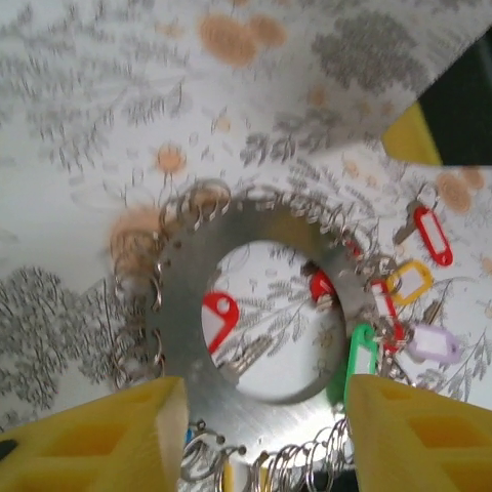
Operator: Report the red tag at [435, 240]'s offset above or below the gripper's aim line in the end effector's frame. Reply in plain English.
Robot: The up/down offset of the red tag at [435, 240] from the tool axis, in the end effector's frame, is 55 mm down.
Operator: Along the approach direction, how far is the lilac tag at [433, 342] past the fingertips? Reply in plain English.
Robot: Close to 136 mm.
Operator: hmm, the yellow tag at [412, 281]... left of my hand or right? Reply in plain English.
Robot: For the yellow tag at [412, 281], it's right.
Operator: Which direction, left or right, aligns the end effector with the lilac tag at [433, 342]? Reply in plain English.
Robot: Right, that's it.
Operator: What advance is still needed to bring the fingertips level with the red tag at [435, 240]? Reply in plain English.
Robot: Estimated 204 mm.
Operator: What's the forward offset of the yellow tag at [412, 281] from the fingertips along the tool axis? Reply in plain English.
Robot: Still 167 mm.
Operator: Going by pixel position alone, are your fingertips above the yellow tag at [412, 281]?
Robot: No.
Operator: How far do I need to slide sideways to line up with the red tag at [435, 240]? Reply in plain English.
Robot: Estimate: 130 mm right.
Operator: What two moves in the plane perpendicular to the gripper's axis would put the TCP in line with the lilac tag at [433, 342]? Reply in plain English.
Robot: Move the gripper 110 mm right and 97 mm down.
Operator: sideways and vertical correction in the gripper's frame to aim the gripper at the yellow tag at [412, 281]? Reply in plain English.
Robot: Shift 102 mm right and 69 mm down.
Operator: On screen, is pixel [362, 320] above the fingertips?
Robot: Yes.
